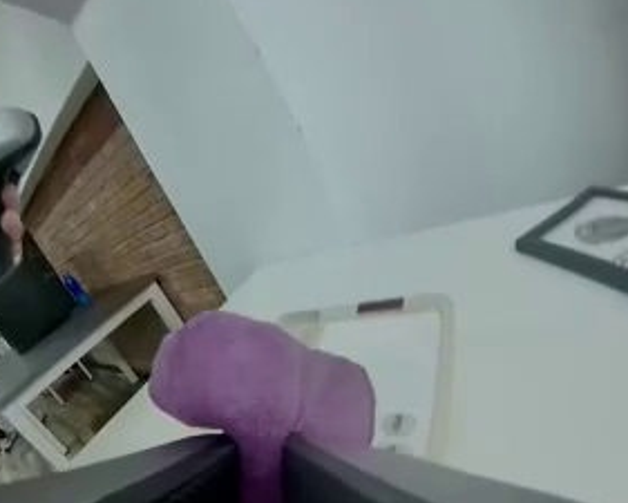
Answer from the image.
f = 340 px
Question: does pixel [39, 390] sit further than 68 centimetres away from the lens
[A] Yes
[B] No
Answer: [A] Yes

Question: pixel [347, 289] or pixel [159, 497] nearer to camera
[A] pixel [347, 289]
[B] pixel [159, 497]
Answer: [B] pixel [159, 497]

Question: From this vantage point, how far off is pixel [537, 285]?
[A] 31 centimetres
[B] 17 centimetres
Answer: [A] 31 centimetres

